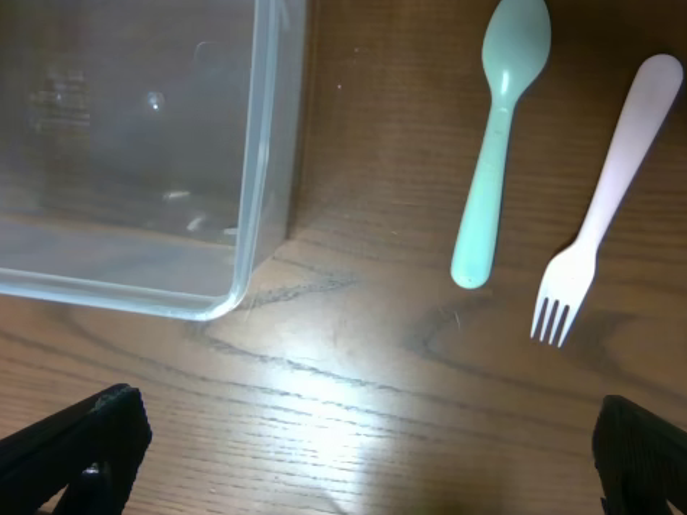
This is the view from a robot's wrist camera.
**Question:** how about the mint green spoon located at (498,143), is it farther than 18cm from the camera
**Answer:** yep

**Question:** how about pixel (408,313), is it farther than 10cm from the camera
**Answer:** yep

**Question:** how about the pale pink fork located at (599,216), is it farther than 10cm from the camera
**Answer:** yep

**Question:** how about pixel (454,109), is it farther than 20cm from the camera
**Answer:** yep

